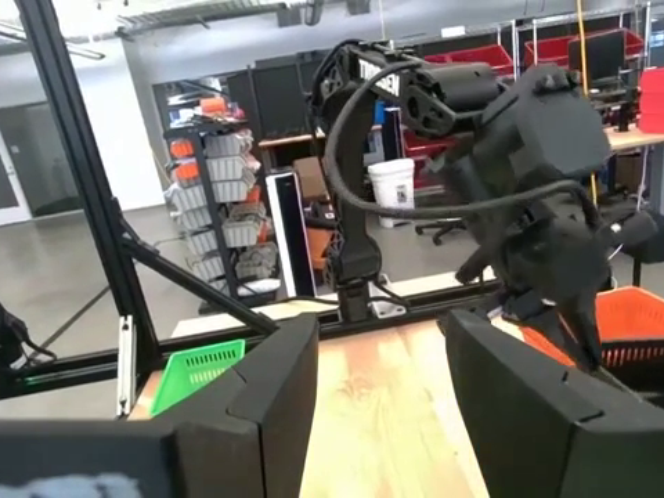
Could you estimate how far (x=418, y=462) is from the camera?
47.1 cm

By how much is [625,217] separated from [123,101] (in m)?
5.439

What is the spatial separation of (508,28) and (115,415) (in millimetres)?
4599

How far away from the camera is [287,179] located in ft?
8.127

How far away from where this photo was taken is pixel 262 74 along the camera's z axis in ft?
14.036

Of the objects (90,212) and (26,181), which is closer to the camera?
(90,212)

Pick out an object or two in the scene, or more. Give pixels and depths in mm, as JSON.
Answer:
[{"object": "orange basket", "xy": [648, 317], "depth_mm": 481}]

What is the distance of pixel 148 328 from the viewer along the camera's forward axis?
2.398 feet

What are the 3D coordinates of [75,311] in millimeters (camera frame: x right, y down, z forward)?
(-1849, 454, 3244)

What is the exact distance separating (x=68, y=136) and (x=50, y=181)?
515.4 cm

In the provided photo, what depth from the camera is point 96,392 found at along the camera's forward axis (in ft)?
2.481

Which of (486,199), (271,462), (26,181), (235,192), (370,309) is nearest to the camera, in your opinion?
(271,462)

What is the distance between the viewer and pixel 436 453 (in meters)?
0.479

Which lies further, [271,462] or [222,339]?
[222,339]

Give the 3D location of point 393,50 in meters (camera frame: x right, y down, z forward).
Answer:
(0.062, -0.200, 0.453)

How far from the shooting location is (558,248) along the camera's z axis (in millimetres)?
311

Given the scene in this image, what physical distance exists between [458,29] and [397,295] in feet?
13.541

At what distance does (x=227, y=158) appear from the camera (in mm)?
2691
